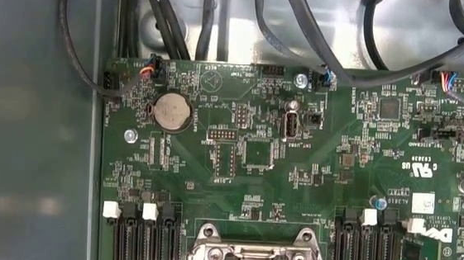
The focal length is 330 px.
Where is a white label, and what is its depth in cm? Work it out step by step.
Position in the image: (423, 202)
Opposite edges: (412, 203), (434, 203)
Size in the image = 434 - 412 = 22 px
Actual size ≈ 1.3 cm
Depth = focal length * actual size / size in the image = 330 * 1.3 / 22 = 19.5 cm
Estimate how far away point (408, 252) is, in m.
0.170
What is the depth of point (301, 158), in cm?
18.6
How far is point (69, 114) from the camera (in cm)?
15.5
